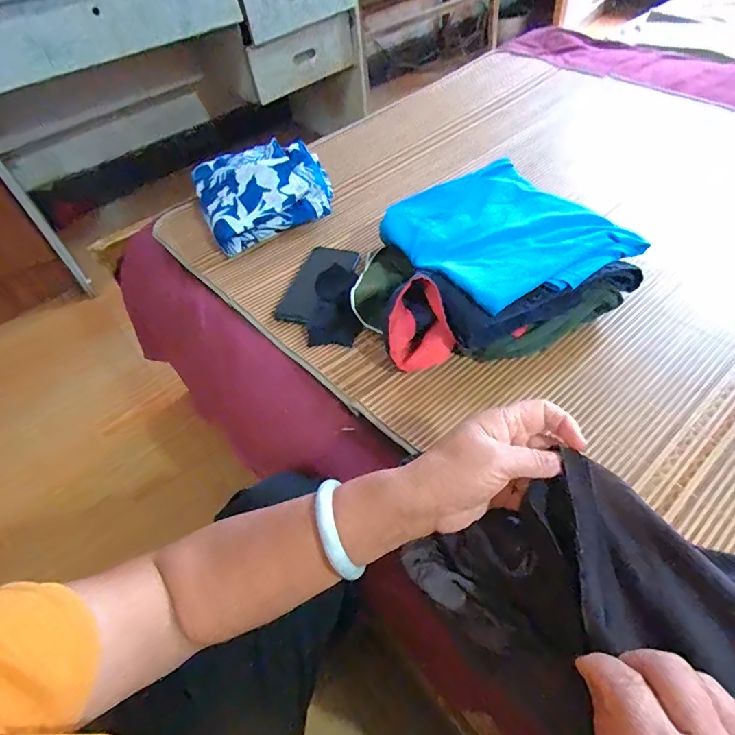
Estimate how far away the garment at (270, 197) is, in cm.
77.3
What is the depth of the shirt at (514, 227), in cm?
57.9
